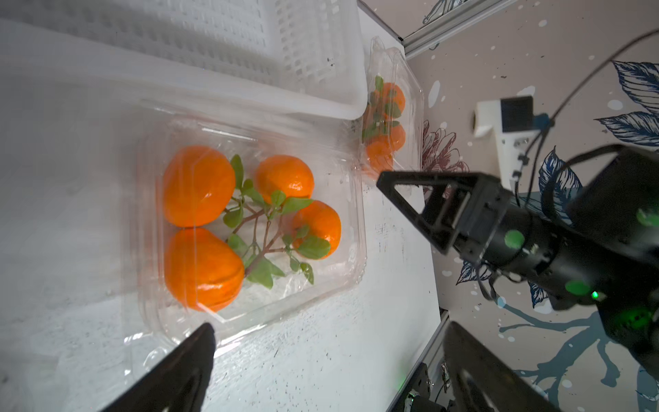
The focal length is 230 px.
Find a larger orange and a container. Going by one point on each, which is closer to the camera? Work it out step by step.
Larger orange: at (204, 269), depth ~ 15.9 cm
Container: at (392, 119), depth ~ 40.5 cm
Comparison: 15.9 < 40.5
Closer to the camera: larger orange
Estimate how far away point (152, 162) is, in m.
0.190
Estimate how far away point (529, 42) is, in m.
0.499
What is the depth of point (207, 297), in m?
0.159
